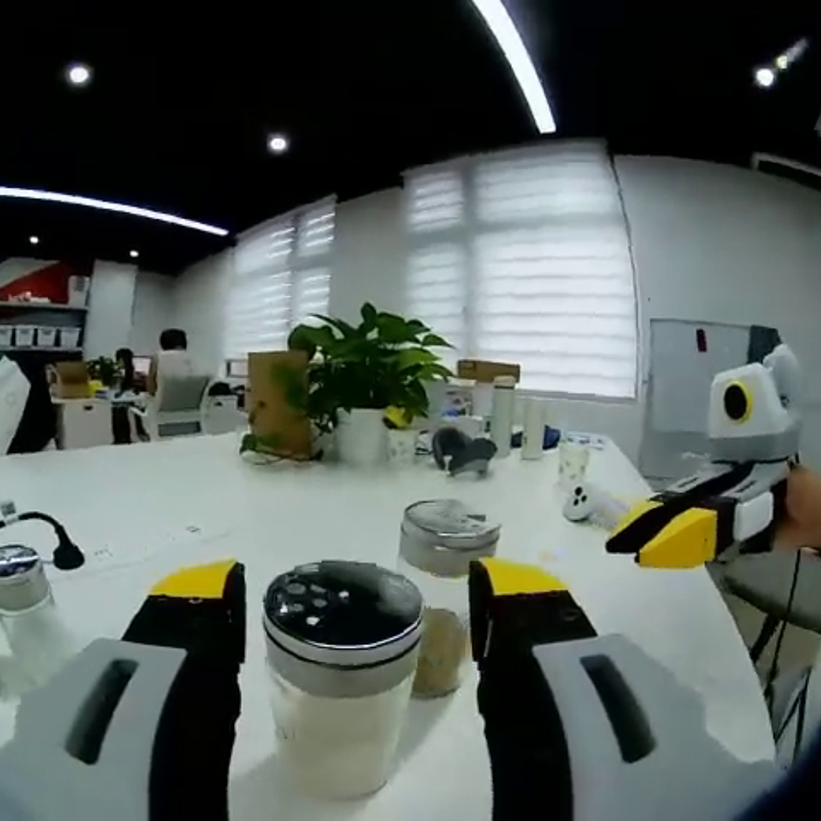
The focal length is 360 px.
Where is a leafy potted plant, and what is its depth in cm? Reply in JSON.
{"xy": [373, 366], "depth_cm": 76.0}
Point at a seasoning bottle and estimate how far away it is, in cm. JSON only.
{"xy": [445, 534], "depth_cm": 16.3}
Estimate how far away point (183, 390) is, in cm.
230.9
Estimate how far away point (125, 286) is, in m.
4.107
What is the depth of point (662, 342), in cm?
136.0
